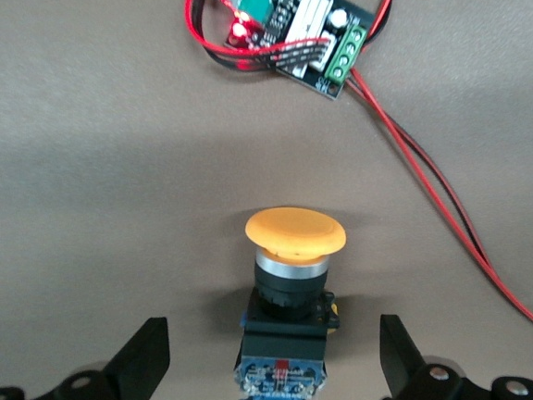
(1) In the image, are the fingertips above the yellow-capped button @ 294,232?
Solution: no
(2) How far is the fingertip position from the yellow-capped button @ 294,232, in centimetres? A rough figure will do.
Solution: 6
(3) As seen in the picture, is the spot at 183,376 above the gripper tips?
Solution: no
